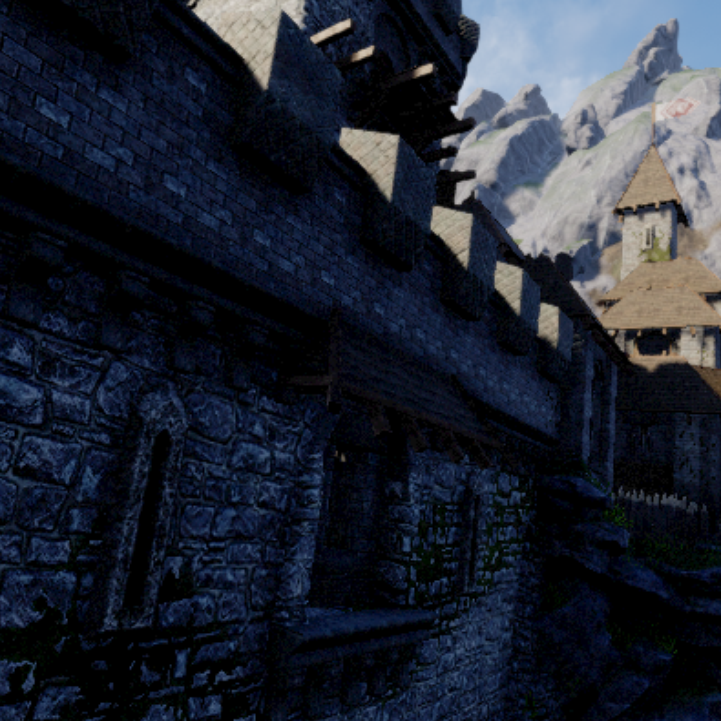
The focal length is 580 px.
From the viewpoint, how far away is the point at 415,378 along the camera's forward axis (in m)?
10.4

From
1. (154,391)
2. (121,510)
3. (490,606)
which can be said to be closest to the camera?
(121,510)

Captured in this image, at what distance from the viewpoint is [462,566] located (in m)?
13.5

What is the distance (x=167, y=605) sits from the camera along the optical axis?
21.9 feet

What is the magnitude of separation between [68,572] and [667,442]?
30.1 metres

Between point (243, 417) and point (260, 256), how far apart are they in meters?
2.17

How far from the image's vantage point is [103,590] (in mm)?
5860

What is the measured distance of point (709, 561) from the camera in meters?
21.7

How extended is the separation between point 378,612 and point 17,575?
21.7ft

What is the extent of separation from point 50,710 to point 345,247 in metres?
7.06

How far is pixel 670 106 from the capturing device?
158 feet

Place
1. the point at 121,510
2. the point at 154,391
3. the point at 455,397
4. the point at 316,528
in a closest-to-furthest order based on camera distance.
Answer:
the point at 121,510 → the point at 154,391 → the point at 316,528 → the point at 455,397

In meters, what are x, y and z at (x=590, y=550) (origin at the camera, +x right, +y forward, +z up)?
(6.52, 18.27, -5.56)

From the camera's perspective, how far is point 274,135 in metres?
7.24

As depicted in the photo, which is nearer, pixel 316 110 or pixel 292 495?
pixel 316 110

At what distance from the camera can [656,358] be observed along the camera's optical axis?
108 ft

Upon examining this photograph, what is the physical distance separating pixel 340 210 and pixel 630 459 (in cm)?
2627

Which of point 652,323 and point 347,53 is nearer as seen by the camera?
point 347,53

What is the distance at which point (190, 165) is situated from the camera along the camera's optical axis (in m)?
6.55

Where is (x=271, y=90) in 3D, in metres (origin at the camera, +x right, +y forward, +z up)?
(-1.12, 6.98, 3.27)

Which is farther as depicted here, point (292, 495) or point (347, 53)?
point (347, 53)

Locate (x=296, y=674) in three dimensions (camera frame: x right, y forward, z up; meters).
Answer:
(-0.93, 7.97, -4.31)

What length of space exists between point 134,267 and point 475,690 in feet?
42.5
